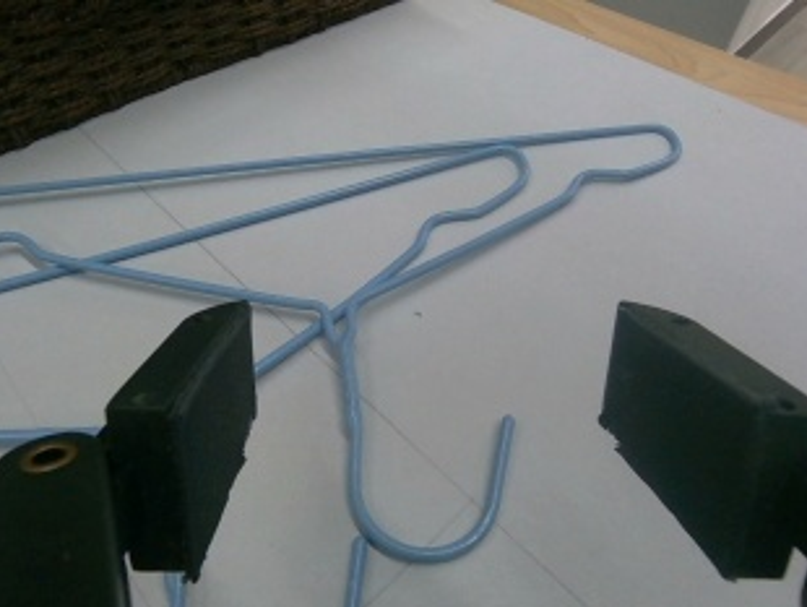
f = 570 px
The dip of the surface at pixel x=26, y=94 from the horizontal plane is 85°.
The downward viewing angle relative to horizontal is 50°.
